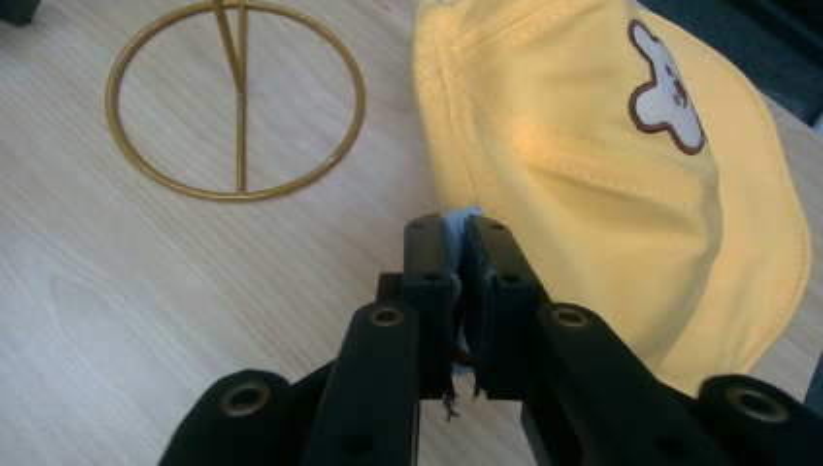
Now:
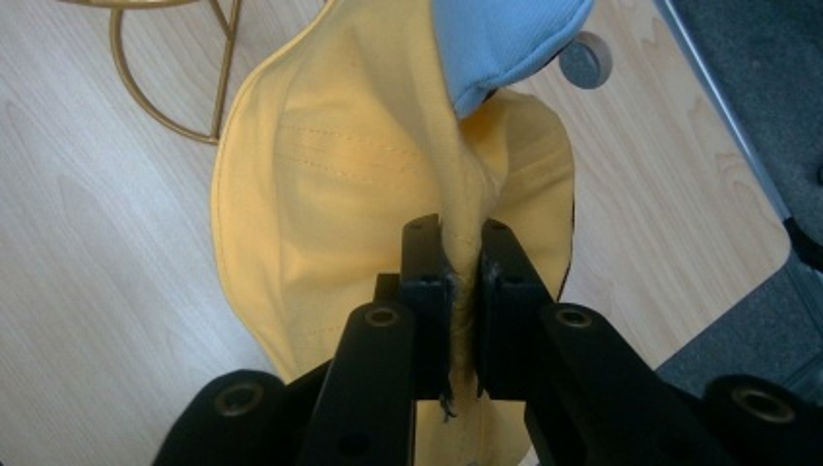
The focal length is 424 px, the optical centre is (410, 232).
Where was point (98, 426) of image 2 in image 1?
out of view
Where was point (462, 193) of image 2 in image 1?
moved
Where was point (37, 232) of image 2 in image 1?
[21, 357]
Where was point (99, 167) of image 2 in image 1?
[103, 257]
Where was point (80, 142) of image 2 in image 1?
[76, 232]
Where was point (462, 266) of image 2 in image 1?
moved
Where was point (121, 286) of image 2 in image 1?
[145, 405]
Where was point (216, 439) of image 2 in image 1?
on the gripper
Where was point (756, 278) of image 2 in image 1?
out of view
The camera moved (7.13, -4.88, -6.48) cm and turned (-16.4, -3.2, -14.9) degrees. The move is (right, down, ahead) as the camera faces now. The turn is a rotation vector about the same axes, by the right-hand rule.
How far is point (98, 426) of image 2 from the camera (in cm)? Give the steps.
In image 1: out of view, so can't triangulate
Estimated depth ≈ 28.6 cm
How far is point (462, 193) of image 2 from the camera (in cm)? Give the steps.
In image 1: it moved, so can't triangulate
Estimated depth ≈ 9.1 cm
